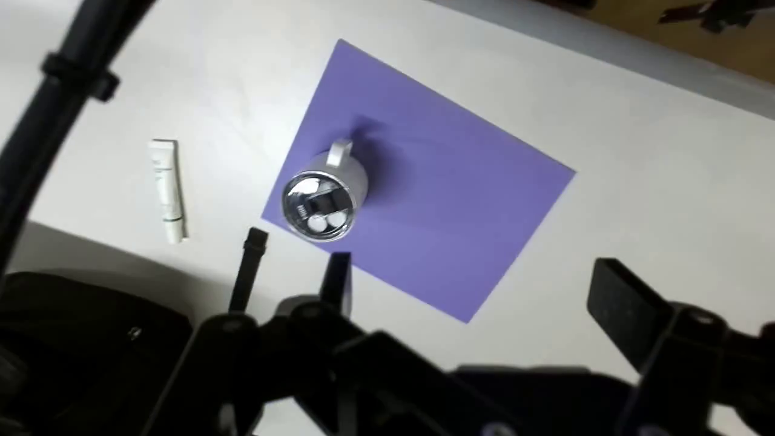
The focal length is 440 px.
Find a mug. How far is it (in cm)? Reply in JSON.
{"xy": [324, 192], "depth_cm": 48.6}
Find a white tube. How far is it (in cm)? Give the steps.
Location: (162, 147)
Endpoints: (162, 140), (172, 243)
Size in pixels = sqrt((172 - 162)**2 + (243 - 140)**2) = 103 px
Real size ~ 14.3 cm
Distance = focal length * real size / size in pixels = 440 * 14.3 / 103 = 61.1 cm
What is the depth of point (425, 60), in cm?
51.1
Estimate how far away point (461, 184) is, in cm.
56.3
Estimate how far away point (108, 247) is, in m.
0.657
